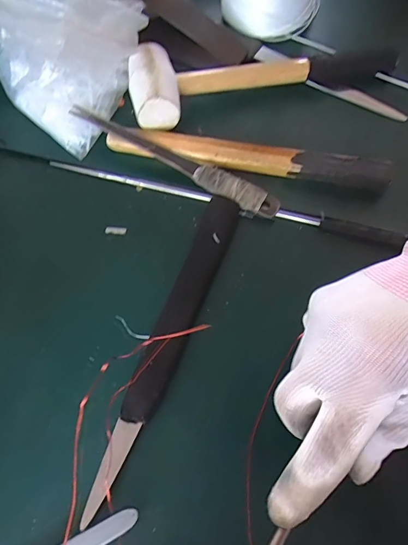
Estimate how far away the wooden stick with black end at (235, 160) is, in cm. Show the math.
Opposite edges: (105, 138), (391, 178)
Real size ≈ 26.3 cm
Apparent size = √((391 − 105)² + (178 − 138)²) = 289 px
Focal length ≈ 400 px
Depth = focal length × real size / apparent size = 400 × 26.3 / 289 = 36.4 cm
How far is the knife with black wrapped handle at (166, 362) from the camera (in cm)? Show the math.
Opposite edges: (227, 198), (86, 526)
Real size ≈ 28.1 cm
Apparent size = √((227 − 86)² + (526 − 198)²) = 357 px
Depth = focal length × real size / apparent size = 400 × 28.1 / 357 = 31.5 cm
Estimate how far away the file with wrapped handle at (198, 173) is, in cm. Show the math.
Opposite edges: (74, 104), (271, 217)
Real size ≈ 20.9 cm
Apparent size = √((271 − 74)² + (217 − 104)²) = 227 px
Depth = focal length × real size / apparent size = 400 × 20.9 / 227 = 36.8 cm
